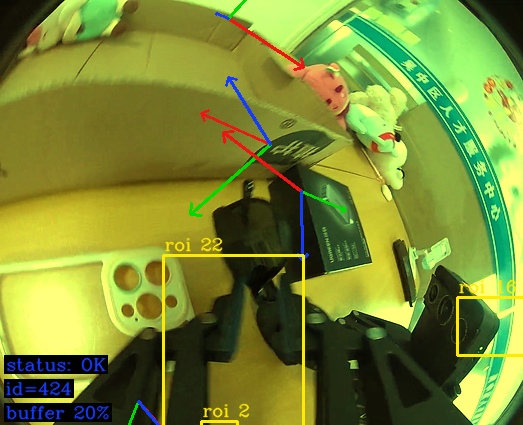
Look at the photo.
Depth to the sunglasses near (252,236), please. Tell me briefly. About 5.3 inches.
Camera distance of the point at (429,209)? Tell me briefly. Approximately 20.3 inches.
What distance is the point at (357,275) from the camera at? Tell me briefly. About 9.9 inches.
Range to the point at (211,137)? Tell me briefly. Roughly 4.3 inches from the viewpoint.
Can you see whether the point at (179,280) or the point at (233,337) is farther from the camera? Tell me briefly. I'd go with the point at (179,280).
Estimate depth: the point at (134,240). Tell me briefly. It's roughly 4.3 inches from the lens.
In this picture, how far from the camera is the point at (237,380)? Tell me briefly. Around 4.4 inches.
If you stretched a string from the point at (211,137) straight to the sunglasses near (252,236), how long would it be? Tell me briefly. 2.7 inches or so.
